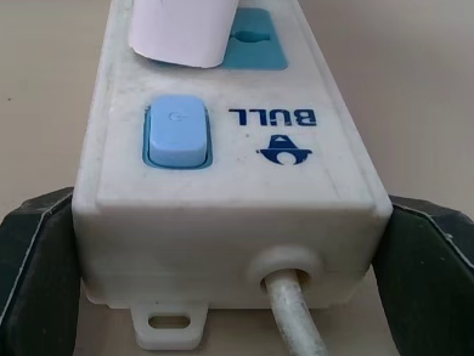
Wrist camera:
The real width of the light blue switch button at (174, 135) is roughly 1 centimeter.
Measured from the camera, the power strip at (229, 180) is 8 centimeters away.
